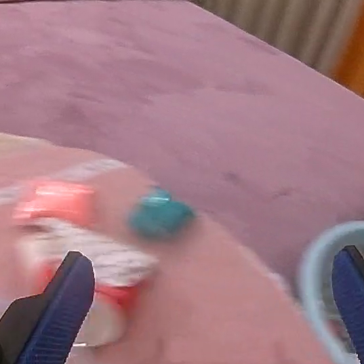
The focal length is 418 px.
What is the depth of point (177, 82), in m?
1.10
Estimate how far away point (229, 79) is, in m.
1.20
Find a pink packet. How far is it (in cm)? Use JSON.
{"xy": [55, 204], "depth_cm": 32.5}
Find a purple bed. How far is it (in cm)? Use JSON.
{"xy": [79, 82], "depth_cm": 95.3}
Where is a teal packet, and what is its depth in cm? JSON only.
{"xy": [157, 217], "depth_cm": 34.6}
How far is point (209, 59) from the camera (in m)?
1.31
